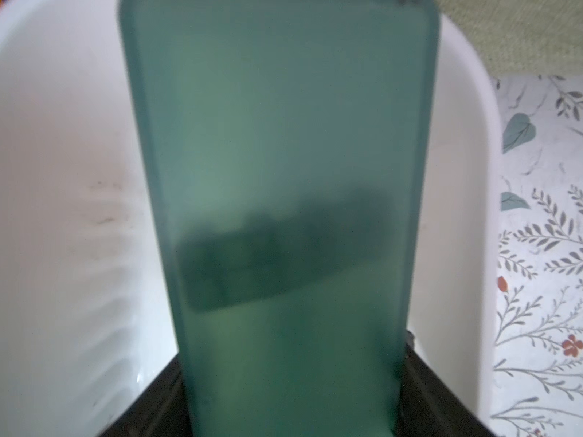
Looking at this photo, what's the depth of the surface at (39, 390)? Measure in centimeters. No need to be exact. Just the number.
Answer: 10
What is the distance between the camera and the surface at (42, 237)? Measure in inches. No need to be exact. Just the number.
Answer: 4
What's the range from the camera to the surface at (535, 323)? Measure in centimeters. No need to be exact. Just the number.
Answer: 16
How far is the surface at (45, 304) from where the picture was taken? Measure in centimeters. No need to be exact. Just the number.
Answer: 10
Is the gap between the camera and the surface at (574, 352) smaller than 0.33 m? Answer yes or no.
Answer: yes
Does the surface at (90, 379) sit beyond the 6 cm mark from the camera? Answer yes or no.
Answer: yes
